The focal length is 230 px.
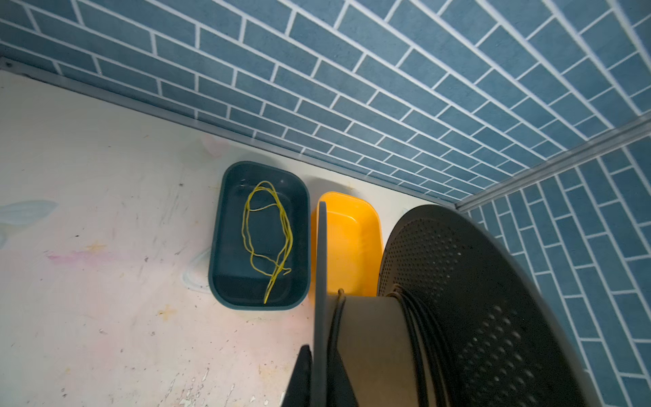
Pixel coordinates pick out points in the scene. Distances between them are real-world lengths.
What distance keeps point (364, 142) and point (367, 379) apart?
21.18 inches

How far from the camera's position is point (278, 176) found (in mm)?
462

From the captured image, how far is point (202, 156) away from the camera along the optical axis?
45.6cm

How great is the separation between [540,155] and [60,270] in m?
1.03

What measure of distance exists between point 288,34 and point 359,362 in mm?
421

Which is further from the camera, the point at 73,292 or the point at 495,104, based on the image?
the point at 495,104

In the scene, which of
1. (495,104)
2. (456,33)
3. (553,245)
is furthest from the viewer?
(553,245)

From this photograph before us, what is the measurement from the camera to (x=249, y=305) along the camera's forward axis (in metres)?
0.37

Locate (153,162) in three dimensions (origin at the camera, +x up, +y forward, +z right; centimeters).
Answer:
(10.2, 41.1, -29.5)

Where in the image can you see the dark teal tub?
[218,247]

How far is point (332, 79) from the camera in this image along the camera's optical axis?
0.42 m

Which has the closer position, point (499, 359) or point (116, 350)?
point (499, 359)

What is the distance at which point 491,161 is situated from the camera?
2.094 ft

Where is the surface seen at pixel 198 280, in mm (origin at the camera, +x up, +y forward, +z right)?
(-91, 382, -197)

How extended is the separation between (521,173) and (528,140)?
16.7 cm

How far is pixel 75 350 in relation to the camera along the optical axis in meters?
0.29

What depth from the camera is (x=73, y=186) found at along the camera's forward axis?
349mm

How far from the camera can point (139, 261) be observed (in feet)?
1.17
